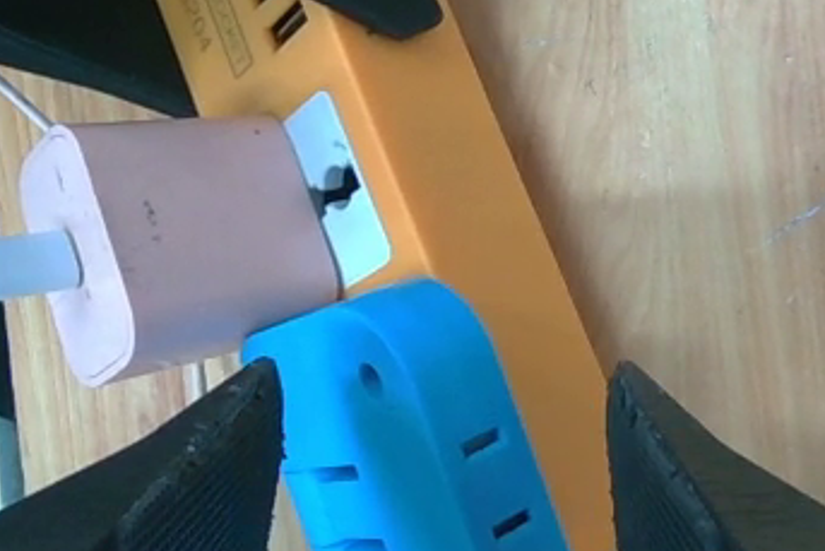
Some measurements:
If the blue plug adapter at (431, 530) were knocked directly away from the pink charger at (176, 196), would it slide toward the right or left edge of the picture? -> right
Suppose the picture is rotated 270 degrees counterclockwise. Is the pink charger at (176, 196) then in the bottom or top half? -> top
